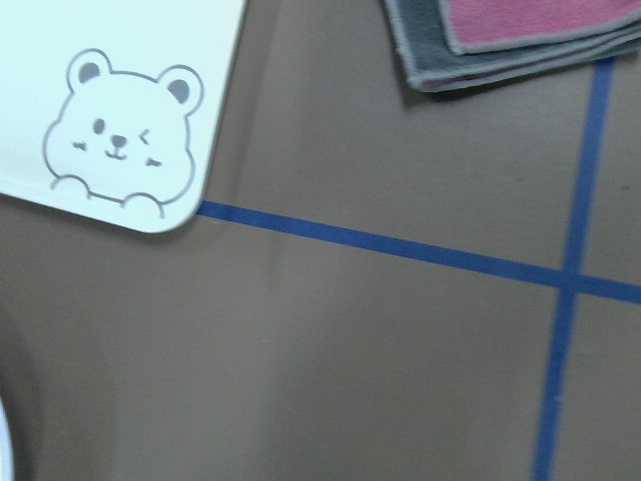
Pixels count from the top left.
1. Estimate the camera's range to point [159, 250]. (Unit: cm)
30.6 cm
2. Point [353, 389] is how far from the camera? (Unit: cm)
27.9 cm
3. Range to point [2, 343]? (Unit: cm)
32.4 cm
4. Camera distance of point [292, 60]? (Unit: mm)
293 mm
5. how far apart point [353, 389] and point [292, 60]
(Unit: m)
0.208 m
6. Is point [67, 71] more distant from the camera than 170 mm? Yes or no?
yes
